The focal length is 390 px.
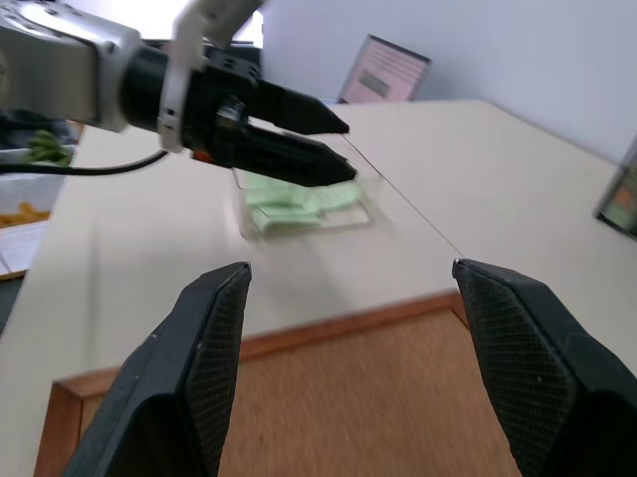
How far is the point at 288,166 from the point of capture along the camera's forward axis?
22.6cm

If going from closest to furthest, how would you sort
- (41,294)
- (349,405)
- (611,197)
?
(349,405)
(41,294)
(611,197)

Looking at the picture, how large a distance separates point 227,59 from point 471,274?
0.636 ft

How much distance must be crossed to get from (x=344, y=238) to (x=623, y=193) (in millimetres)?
308

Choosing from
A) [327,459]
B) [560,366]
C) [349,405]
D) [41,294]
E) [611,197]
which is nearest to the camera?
[560,366]

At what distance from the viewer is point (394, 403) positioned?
0.231 metres

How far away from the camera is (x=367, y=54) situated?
1.086 m

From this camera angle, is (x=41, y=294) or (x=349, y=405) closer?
(x=349, y=405)

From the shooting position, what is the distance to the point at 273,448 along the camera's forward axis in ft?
0.677

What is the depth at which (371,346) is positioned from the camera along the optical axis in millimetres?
264

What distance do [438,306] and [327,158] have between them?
0.480 feet

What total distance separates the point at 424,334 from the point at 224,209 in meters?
0.245

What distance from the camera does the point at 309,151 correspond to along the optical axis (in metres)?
0.225

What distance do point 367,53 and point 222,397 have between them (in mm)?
1165

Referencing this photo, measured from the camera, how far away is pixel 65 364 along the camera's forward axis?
0.822ft

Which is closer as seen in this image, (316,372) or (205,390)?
(205,390)

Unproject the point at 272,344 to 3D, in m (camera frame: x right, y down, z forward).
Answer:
(-0.027, 0.070, 0.258)

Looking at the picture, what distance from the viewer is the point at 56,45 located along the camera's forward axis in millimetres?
195

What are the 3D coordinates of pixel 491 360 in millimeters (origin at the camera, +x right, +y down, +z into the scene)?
(38, 26, 82)

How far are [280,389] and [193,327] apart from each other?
18.4 centimetres

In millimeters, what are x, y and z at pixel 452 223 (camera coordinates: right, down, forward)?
(148, -17, 415)

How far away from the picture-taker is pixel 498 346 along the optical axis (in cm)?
7.9

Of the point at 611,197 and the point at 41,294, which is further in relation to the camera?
the point at 611,197
